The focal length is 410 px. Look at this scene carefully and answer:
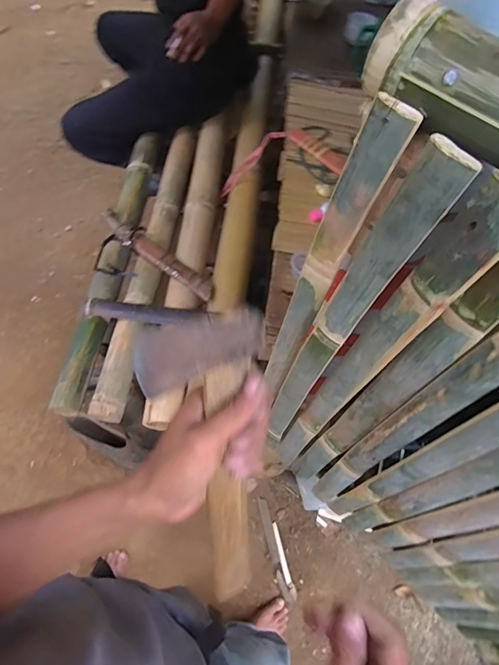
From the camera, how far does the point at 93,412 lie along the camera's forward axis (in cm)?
87.9

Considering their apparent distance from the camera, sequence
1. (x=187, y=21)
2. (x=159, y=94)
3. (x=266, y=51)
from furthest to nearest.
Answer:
(x=266, y=51) → (x=159, y=94) → (x=187, y=21)

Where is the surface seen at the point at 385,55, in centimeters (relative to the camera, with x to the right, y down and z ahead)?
(7.3, -14.8, 22.1)

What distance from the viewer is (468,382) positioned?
326mm

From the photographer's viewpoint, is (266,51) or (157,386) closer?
(157,386)

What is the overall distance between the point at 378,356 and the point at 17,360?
150.5cm

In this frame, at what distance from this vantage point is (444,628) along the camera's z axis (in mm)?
1198

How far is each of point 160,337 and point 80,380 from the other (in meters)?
0.732

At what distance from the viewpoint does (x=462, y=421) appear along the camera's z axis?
0.363 meters

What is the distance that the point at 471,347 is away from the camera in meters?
0.311

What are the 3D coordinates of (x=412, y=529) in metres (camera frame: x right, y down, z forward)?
(0.219, 0.265, 0.557)

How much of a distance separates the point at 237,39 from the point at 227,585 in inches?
53.58

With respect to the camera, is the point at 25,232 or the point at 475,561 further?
the point at 25,232

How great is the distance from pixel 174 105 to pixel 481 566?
1343 millimetres

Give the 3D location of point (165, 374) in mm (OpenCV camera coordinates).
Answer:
(-53, 26, 257)

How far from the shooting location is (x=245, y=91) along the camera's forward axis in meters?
1.346

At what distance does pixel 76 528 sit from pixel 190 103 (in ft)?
4.206

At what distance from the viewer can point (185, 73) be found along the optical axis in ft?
3.979

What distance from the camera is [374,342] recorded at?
37.3cm

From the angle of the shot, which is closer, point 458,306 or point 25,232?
point 458,306

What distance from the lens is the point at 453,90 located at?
213 mm

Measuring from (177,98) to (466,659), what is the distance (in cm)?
183.4

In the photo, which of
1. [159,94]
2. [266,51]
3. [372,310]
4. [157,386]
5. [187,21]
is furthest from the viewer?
[266,51]
